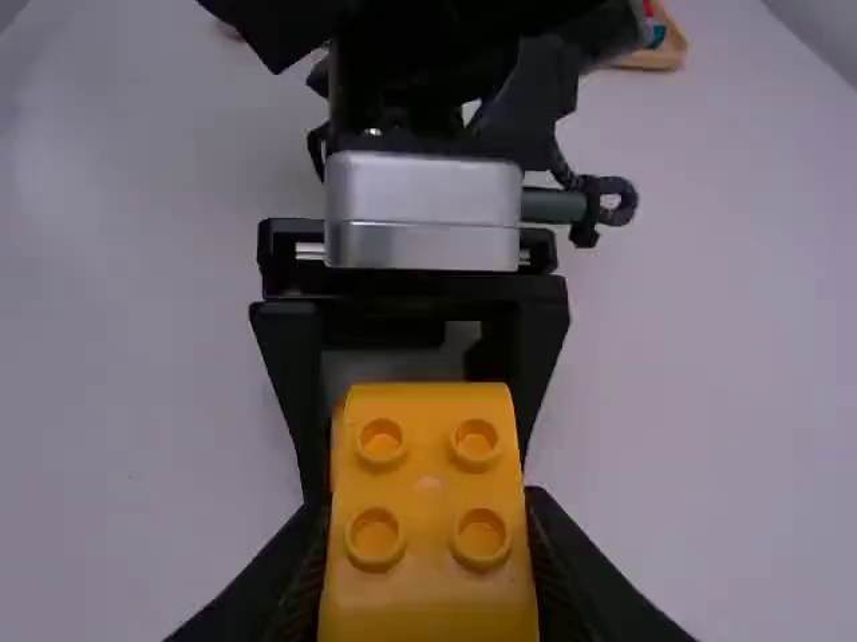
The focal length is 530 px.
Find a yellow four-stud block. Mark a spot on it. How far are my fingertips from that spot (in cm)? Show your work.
Where the fingertips would meet: at (434, 519), depth ≈ 9.5 cm
Yellow four-stud block: at (429, 490), depth ≈ 8.6 cm
Forward = object depth − fingertip depth = 8.6 − 9.5 = -0.9 cm
Right of the fingertips ≈ -0.1 cm
Down from the fingertips ≈ -0.8 cm
Straight-line distance = √(forward² + right² + down²) = √((-0.9)² + (-0.1)² + (-0.8)²) = 1.2 cm
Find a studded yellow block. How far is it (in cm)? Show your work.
Position in the image: (429, 567)
Edge pixels: (331, 511), (525, 511)
Size in pixels = 525 − 331 = 194 px
Actual size ≈ 3.1 cm
Distance = focal length × actual size / size in pixels = 530 × 3.1 / 194 = 8.5 cm
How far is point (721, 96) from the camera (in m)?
0.410
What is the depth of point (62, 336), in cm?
22.0
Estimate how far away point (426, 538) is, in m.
0.082
